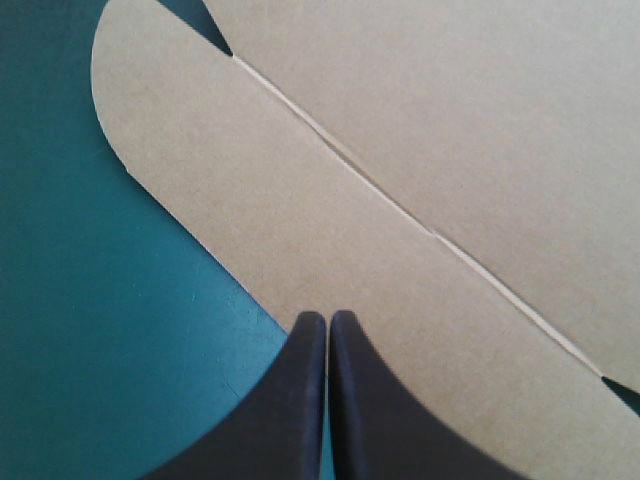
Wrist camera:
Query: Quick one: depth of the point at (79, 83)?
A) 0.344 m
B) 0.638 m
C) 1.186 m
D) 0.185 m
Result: A) 0.344 m
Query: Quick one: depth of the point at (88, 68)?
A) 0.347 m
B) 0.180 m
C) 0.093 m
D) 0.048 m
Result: A) 0.347 m
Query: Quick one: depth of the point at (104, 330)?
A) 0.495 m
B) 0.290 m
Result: B) 0.290 m
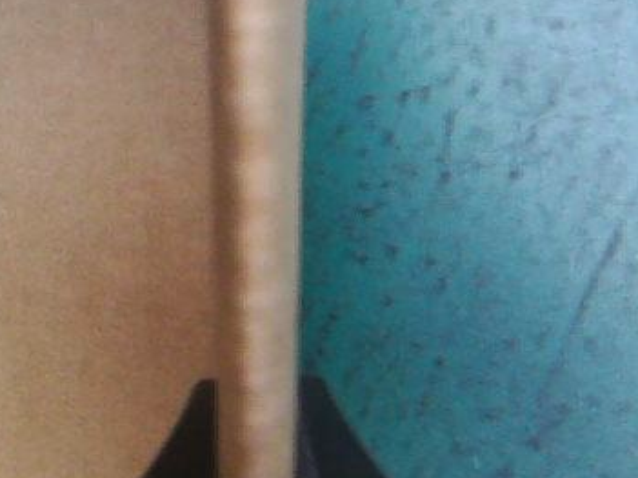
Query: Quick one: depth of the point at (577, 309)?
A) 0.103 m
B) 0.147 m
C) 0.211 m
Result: C) 0.211 m
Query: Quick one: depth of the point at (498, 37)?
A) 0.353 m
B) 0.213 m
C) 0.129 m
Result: B) 0.213 m
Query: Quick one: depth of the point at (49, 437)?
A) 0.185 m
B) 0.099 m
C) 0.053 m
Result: A) 0.185 m
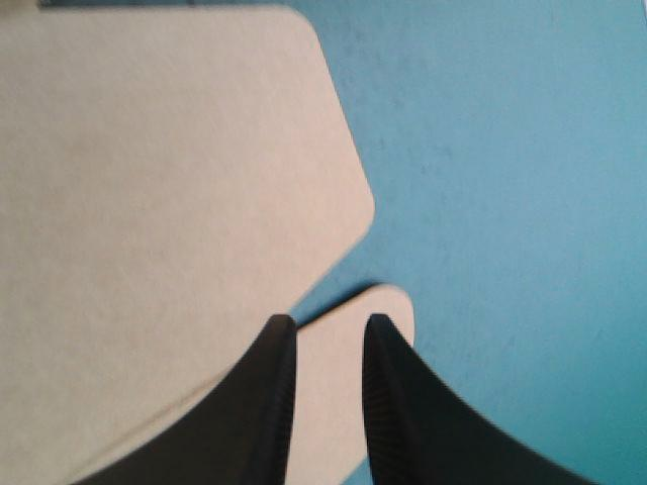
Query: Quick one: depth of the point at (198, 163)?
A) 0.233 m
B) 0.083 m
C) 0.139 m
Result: A) 0.233 m
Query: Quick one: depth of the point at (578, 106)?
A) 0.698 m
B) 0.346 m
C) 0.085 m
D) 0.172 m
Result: B) 0.346 m
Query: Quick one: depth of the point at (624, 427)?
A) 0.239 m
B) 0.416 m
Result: B) 0.416 m
